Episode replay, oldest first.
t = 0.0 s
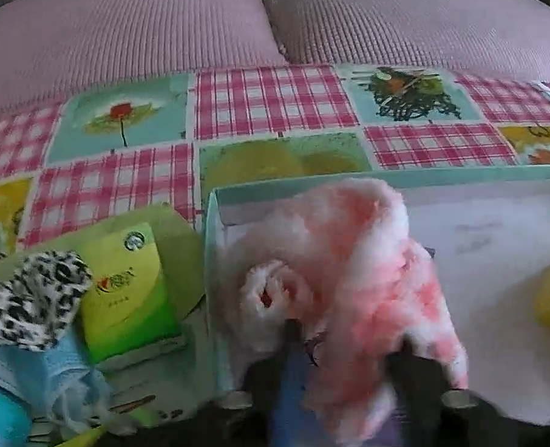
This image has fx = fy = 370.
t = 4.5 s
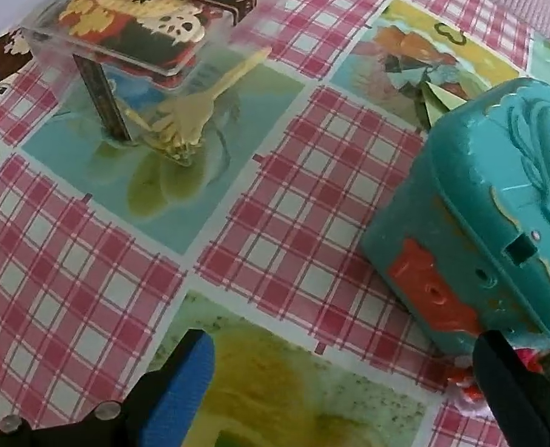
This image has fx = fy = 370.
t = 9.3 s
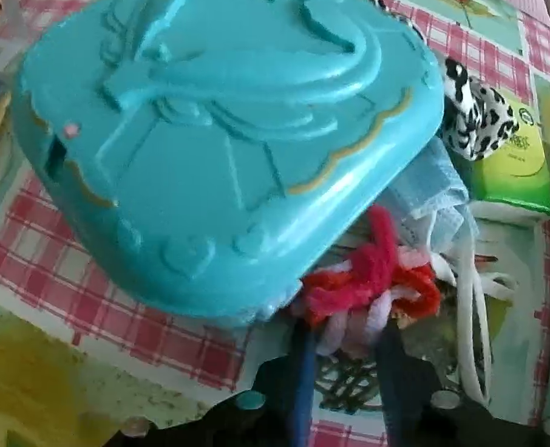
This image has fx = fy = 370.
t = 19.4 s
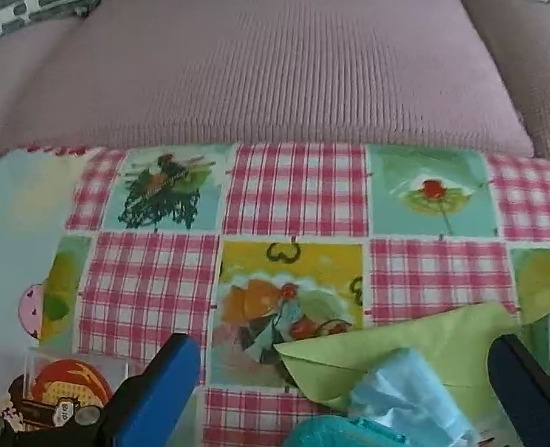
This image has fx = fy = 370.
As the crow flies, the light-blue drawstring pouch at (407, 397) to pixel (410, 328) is 5.5 centimeters.
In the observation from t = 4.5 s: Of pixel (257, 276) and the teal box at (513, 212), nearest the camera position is the teal box at (513, 212).
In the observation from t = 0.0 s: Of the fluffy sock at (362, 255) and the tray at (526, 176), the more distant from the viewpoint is the tray.
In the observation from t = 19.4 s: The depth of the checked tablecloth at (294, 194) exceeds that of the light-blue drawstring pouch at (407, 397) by 10.5 centimeters.
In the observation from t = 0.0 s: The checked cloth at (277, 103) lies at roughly 27.9 centimeters from the camera.
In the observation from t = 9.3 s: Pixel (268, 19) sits 6.3 centimeters from the camera.
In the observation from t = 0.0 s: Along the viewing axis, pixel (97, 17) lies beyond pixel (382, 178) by 21.1 centimeters.
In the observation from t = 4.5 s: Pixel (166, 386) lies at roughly 8.4 centimeters from the camera.
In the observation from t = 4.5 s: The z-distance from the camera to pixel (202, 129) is 17.6 centimeters.
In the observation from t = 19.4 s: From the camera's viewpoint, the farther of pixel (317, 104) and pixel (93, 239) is pixel (317, 104).
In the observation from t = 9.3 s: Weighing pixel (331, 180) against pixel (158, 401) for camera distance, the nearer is pixel (331, 180).
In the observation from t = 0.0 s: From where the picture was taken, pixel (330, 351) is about 11.3 centimeters away.
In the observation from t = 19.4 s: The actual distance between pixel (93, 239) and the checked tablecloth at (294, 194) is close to 19.3 centimeters.
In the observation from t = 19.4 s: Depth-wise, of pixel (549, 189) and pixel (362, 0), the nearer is pixel (549, 189).
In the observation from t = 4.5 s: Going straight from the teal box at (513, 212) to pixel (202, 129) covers 14.3 centimeters.
